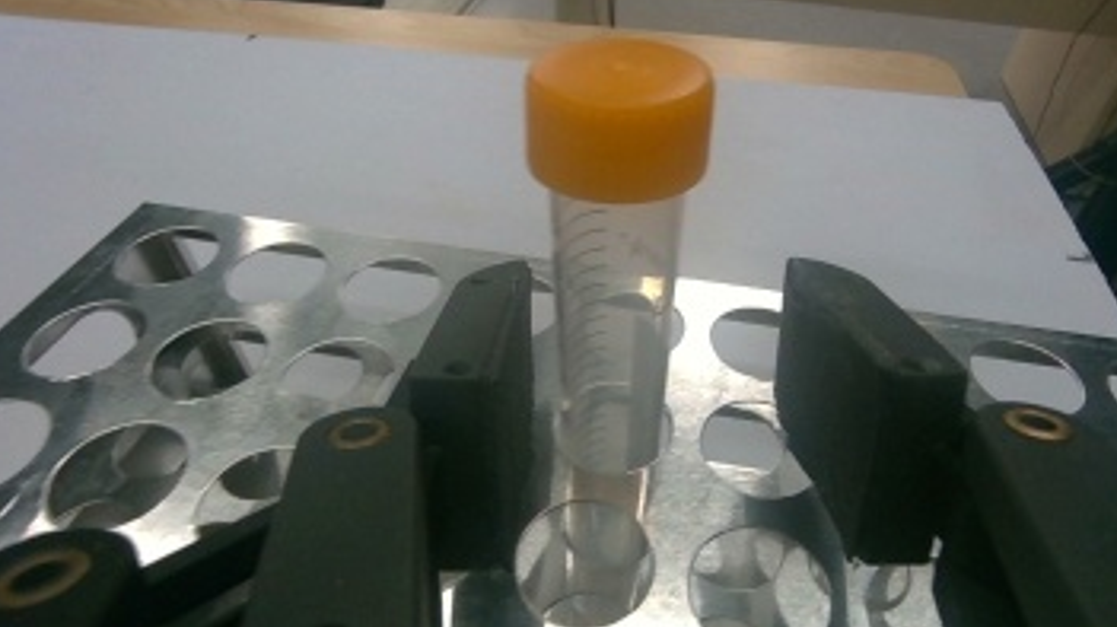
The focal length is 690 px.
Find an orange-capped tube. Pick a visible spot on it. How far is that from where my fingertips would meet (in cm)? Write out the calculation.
Where the fingertips would meet: at (662, 365), depth ~ 11.2 cm
Orange-capped tube: at (618, 90), depth ~ 7.0 cm
Forward = object depth - fingertip depth = 7.0 - 11.2 = -4.2 cm
Right of the fingertips ~ -0.8 cm
Down from the fingertips ~ -3.0 cm
Straight-line distance = sqrt(forward**2 + right**2 + down**2) = sqrt((-4.2)**2 + (-0.8)**2 + (-3.0)**2) = 5.2 cm
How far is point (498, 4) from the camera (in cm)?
218.2
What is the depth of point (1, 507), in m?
0.10
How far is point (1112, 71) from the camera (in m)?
1.31
